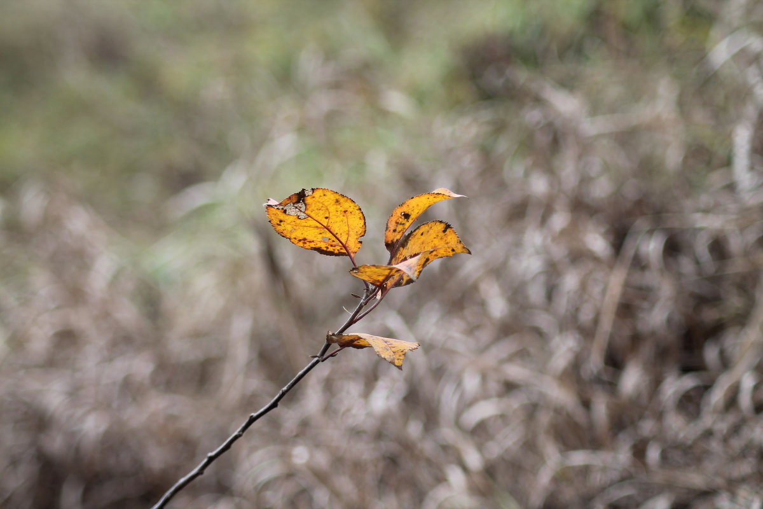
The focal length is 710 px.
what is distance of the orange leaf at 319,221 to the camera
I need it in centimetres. ~34.3 cm
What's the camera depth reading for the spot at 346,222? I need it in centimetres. ~34.6 cm
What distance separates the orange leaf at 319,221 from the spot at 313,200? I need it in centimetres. ~1.3 cm
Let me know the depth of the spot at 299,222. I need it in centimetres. ~34.0 cm
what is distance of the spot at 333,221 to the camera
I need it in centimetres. ~34.5 cm
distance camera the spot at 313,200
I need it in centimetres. ~33.4 cm
